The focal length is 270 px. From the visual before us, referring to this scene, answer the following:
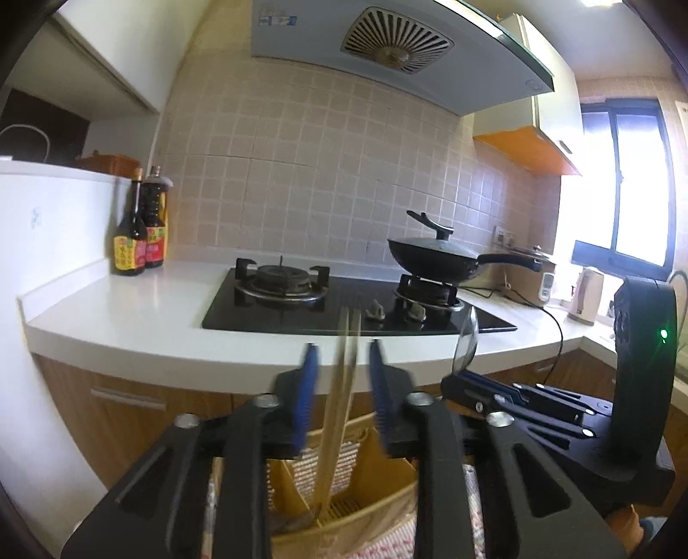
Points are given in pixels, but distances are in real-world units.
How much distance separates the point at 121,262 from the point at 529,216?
69.55 inches

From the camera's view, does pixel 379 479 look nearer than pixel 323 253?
Yes

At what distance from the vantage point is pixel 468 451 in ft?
0.214

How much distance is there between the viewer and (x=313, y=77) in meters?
0.715

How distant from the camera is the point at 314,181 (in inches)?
32.64

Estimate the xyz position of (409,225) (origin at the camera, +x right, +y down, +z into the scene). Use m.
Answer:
(0.251, -0.232, 0.973)

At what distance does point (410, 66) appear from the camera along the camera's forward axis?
656 millimetres

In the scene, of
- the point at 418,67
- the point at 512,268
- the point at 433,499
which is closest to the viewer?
the point at 433,499

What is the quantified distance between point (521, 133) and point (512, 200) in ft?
1.440

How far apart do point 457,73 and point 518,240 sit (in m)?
0.930

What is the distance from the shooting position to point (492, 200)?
1.068 meters

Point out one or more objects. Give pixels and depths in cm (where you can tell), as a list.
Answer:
- beige utensil basket (379,512)
- chopsticks (342,387): 11.8 cm
- counter (129,310): 34.2 cm

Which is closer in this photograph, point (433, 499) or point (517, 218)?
point (433, 499)

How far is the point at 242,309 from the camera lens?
453mm

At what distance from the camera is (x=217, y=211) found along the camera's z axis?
2.496ft

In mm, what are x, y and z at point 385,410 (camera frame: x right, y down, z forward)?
(13, 41, 80)

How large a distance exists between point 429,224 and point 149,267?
30.84 inches

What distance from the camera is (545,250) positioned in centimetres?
109.7
